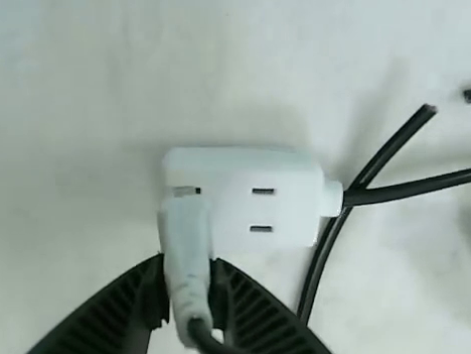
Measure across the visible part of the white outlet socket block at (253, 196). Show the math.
Real span ≈ 3.5 cm
Edge pixels: (253, 148), (253, 250)
Apparent span = 250 - 148 = 102 px
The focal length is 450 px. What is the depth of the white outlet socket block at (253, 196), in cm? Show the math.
Distance = focal length × real span / apparent span = 450 × 3.5 / 102 = 15.4 cm
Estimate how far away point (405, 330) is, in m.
0.178
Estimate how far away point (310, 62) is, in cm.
14.4
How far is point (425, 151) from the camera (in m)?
0.150
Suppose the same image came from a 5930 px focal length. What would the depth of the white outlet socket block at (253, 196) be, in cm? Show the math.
Distance = focal length × real span / apparent span = 5930 × 3.5 / 102 = 203.5 cm
